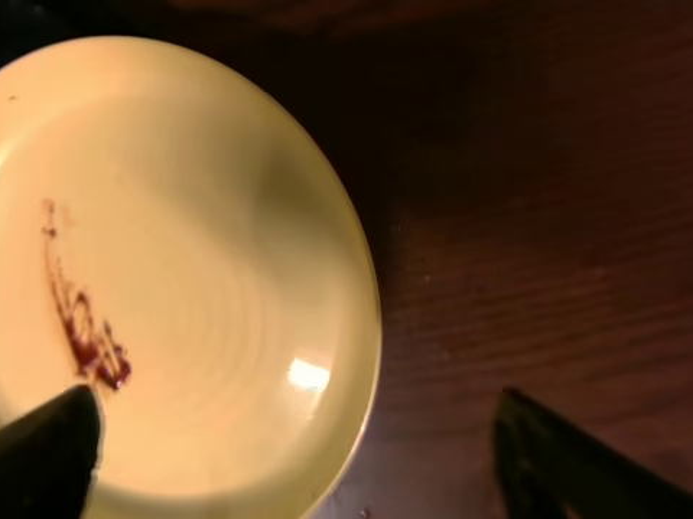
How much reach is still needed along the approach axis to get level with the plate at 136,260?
Around 9 centimetres forward.

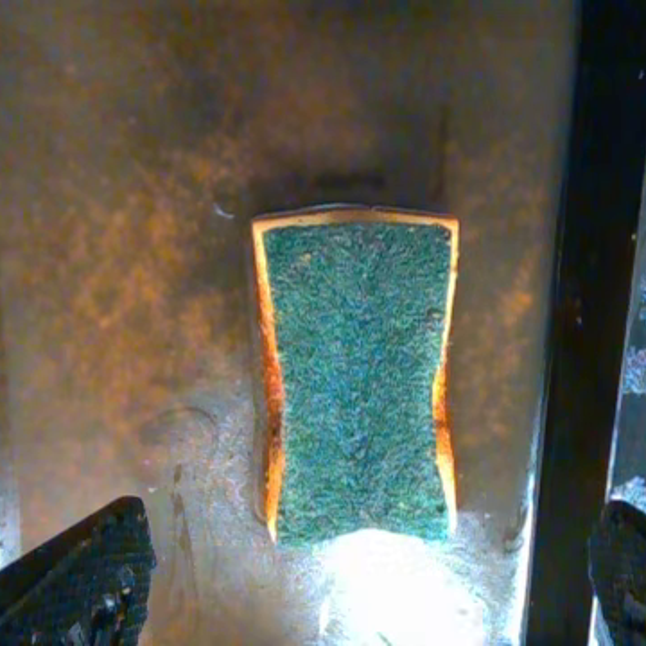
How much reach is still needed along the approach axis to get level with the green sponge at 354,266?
Around 7 centimetres forward.

